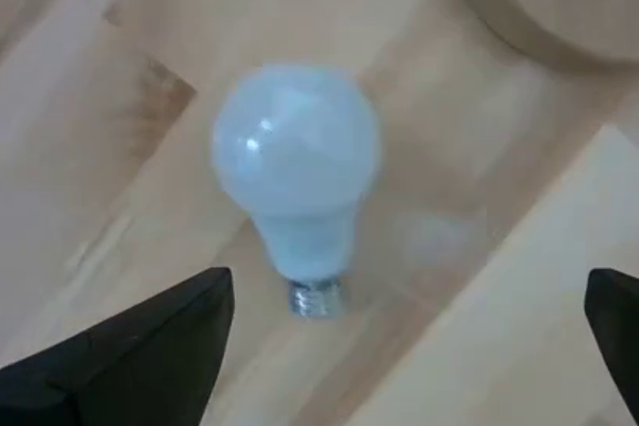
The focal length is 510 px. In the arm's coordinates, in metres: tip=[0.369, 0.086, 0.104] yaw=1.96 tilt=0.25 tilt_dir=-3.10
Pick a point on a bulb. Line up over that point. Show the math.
Bulb: pixel (294, 151)
Going straight down, the gripper lands at: (369, 217)
Offset right in the image: about -0.028 m
Offset up in the image: about 0.030 m
Image right, in the arm's axes = (cos(yaw), sin(yaw)) = (cos(1.96), sin(1.96)) = (-0.379, 0.925)
Image up, in the arm's axes = (-sin(yaw), cos(yaw)) = (-0.925, -0.379)
Move = offset right * image right + offset up * image up = -0.028 * (-0.379, 0.925) + 0.030 * (-0.925, -0.379) = (-0.017, -0.037) m
Goal = tip + move = (0.369, 0.086) + (-0.017, -0.037) = (0.352, 0.049) m
Distance to move = sqrt((-0.017)^2 + (-0.037)^2) = 0.041 m
Lined up before the move (within 0.02 m)? 0.041 >= 0.02, so no
